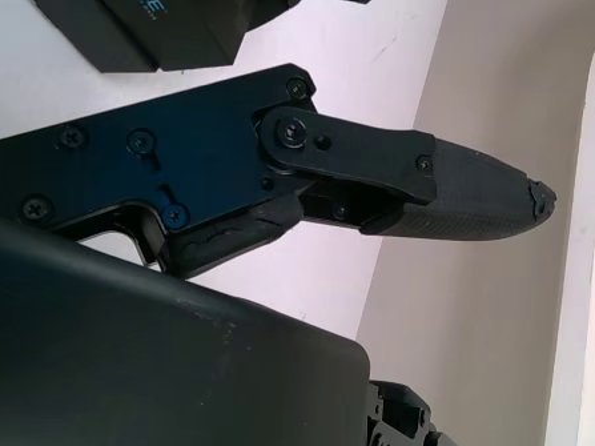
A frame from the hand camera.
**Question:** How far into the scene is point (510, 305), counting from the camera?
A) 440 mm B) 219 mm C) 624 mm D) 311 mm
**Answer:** C) 624 mm

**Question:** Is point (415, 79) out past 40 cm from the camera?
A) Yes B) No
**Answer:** A) Yes

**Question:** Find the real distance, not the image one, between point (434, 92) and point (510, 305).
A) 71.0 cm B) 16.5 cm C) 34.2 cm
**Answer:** C) 34.2 cm

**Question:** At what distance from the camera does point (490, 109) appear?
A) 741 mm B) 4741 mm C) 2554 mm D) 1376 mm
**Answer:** A) 741 mm

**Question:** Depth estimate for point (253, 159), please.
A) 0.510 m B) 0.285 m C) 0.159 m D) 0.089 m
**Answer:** D) 0.089 m

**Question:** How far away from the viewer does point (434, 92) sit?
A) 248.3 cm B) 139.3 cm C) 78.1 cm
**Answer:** C) 78.1 cm

